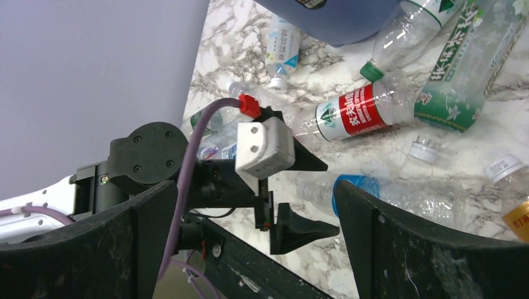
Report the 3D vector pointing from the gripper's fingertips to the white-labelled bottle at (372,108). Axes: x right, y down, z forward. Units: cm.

[14.3, -7.3, 19.9]

